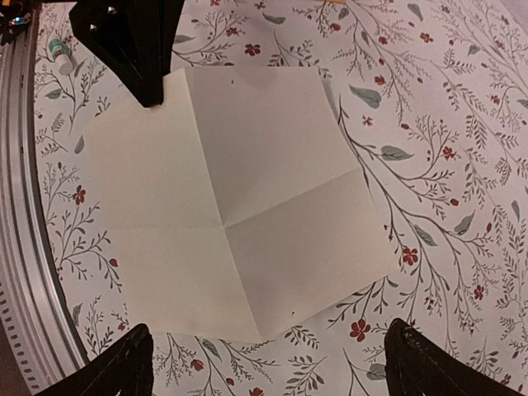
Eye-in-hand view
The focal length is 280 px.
In the wrist image, what vertical offset does the white cap at (63, 61) have from the end effector's pointing axis? -> Up: 0.128 metres
To center the gripper on the white cap at (63, 61), go left or right? -> Left
Going 0.6 metres along the direction the fingers point: short of the white cap at (63, 61) still? Answer yes or no. -> No
